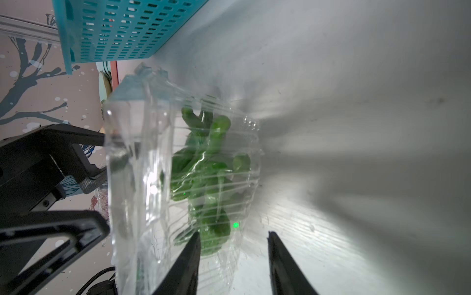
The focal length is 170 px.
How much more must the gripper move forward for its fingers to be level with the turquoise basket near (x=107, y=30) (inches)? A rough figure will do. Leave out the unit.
5
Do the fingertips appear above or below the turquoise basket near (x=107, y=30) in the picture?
below
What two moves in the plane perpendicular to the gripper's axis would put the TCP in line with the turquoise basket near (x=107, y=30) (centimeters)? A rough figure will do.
13 to the left, 11 up
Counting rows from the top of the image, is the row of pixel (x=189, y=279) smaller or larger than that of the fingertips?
larger
